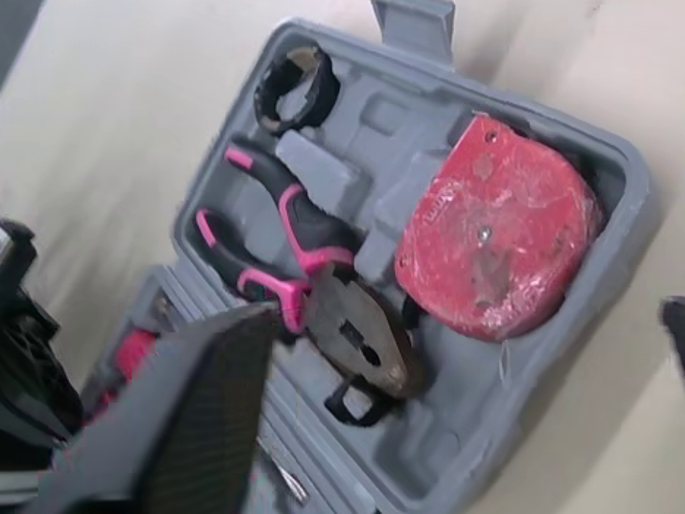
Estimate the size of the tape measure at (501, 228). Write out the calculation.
True size ≈ 5.6 cm
Opposite edges: (449, 326), (547, 146)
Size in the image = sqrt((547 - 449)^2 + (326 - 146)^2) = 205 px
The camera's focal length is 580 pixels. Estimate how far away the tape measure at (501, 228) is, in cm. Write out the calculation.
Distance from the camera = focal length * true size / size in the image = 580 * 5.6 / 205 = 15.8 cm
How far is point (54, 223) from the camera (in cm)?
44.9
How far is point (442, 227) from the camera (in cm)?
17.1
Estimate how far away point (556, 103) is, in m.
0.183
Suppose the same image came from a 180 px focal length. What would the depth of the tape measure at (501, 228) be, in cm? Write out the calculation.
Distance from the camera = focal length * true size / size in the image = 180 * 5.6 / 205 = 4.9 cm
